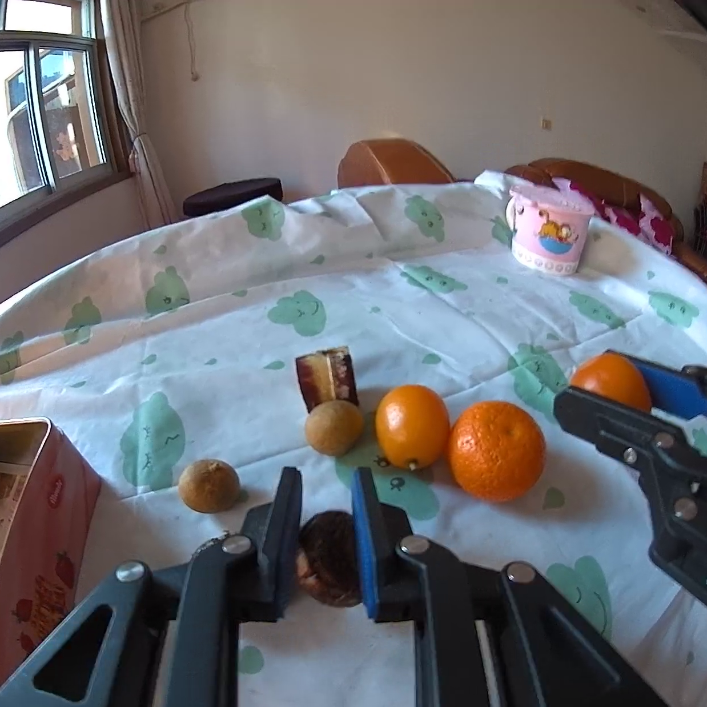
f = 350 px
Can you tell me which is farther away, the dark brown wrinkled fruit @ (324,560) or the pink cartoon cup @ (550,223)? Answer: The pink cartoon cup.
Planning a pinch grasp: is the smooth yellow-orange fruit @ (413,421) narrower than the 3 in finger gap? (yes/no) Answer: Yes.
Range to the smooth yellow-orange fruit @ (413,421)? Answer: About 5.7 in.
